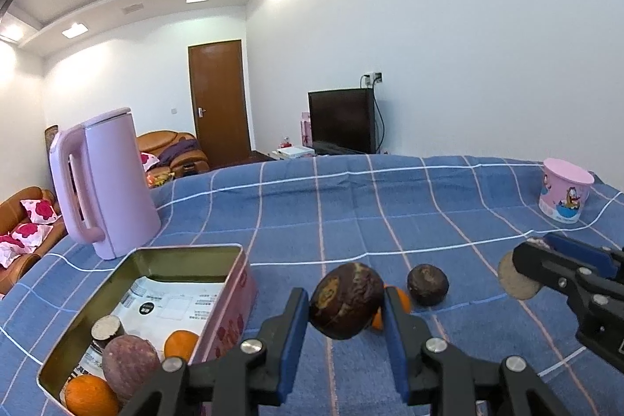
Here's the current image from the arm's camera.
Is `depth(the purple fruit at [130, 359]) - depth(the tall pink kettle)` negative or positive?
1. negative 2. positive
1.
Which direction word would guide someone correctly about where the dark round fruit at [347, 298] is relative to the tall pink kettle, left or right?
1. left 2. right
2.
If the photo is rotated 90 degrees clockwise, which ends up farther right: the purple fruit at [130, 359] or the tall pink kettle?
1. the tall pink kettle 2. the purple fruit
1.
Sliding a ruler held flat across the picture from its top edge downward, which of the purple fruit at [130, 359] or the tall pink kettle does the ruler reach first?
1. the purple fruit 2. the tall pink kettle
2.
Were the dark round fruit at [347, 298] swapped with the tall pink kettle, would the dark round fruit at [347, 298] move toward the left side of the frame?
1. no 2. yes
2.
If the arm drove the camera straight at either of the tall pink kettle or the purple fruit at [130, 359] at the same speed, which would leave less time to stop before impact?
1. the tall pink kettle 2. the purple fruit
2.
